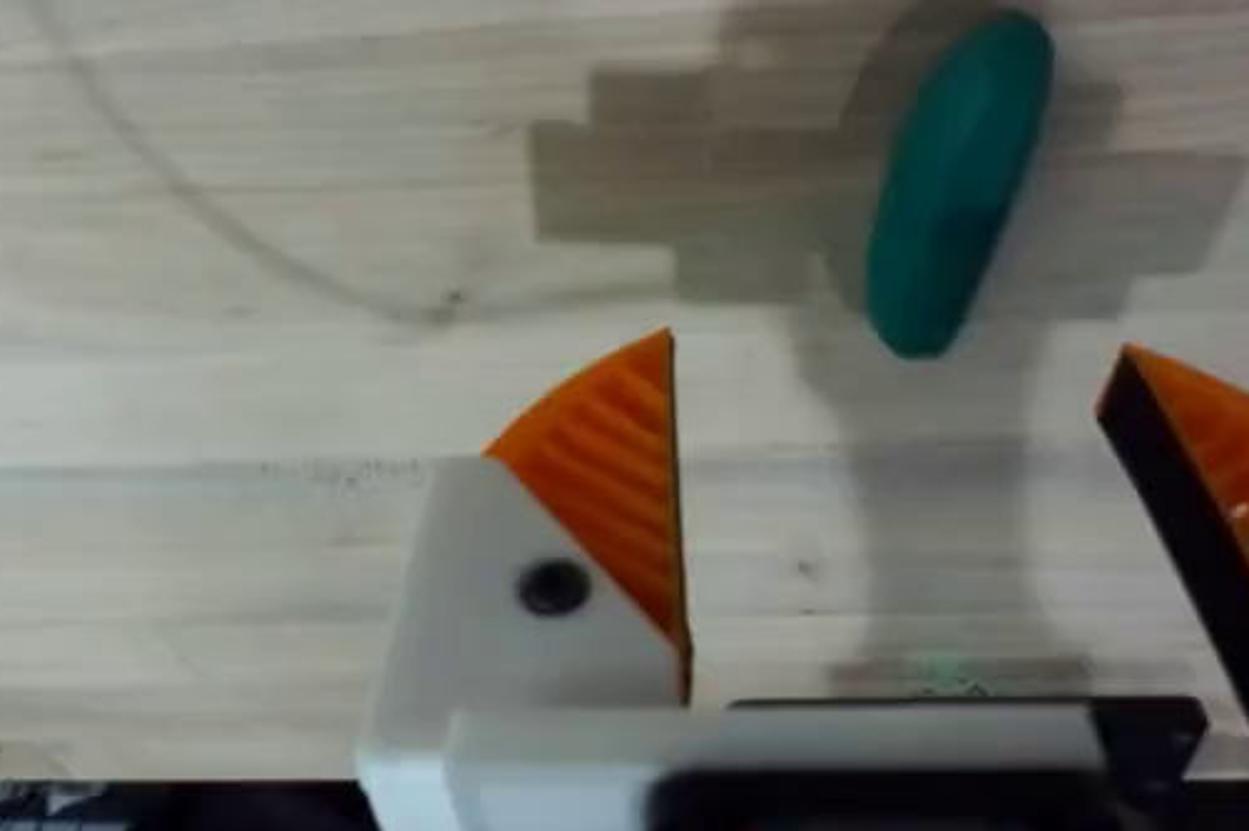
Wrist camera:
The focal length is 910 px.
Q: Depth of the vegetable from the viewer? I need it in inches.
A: 8.0 inches
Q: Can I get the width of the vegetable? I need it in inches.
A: 1.2 inches
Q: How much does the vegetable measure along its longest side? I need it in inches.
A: 3.2 inches
